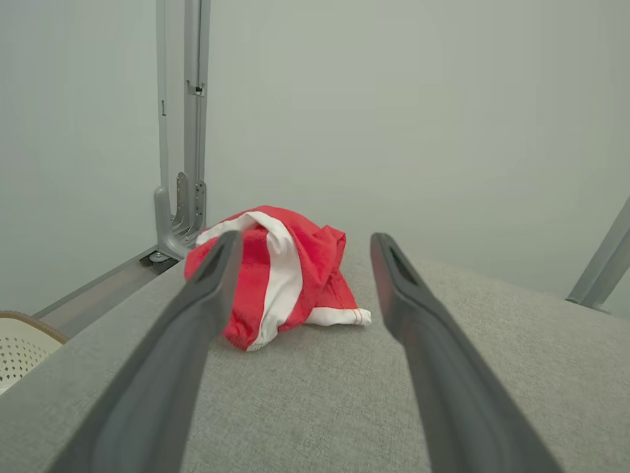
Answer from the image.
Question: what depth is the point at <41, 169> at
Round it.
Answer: 20 inches

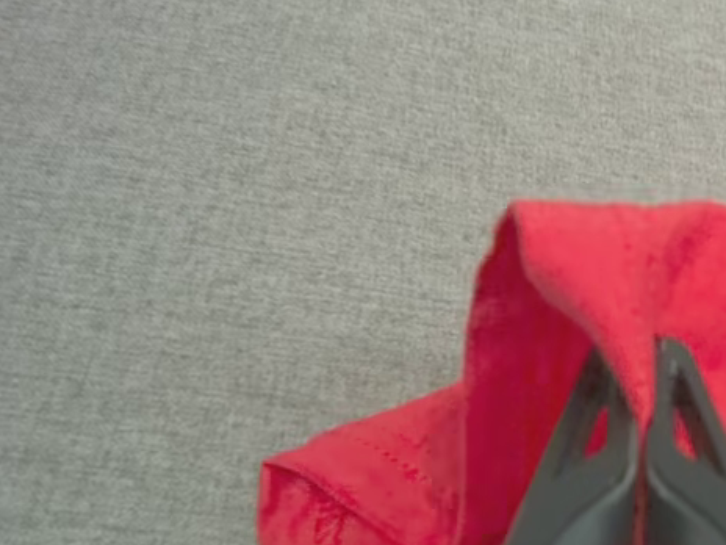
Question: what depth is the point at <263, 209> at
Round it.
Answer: 8 inches

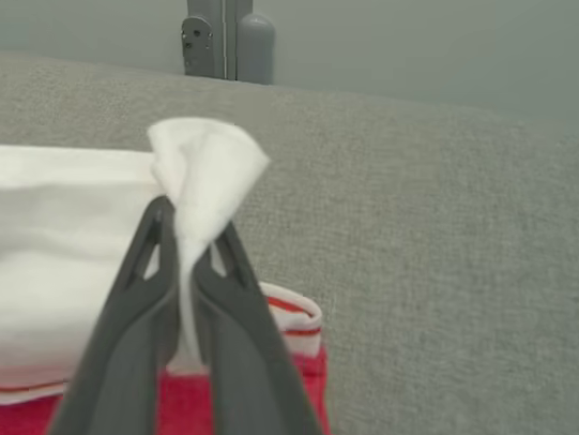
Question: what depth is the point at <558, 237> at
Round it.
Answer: 10 inches

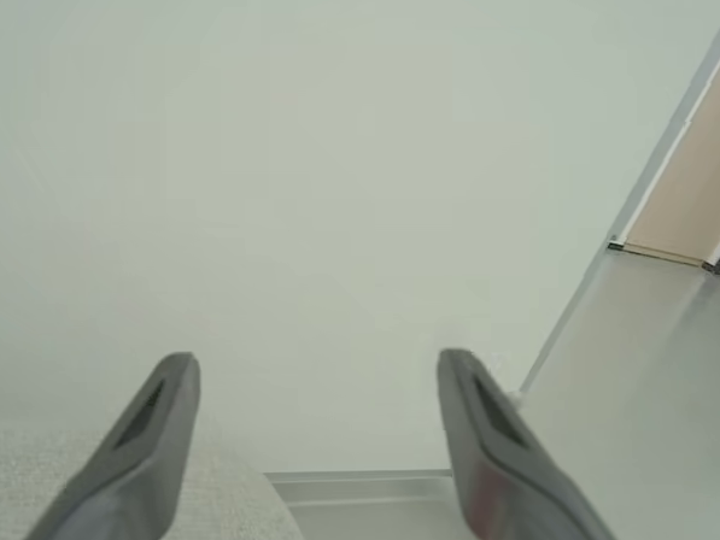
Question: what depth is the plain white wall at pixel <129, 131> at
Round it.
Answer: 21 inches

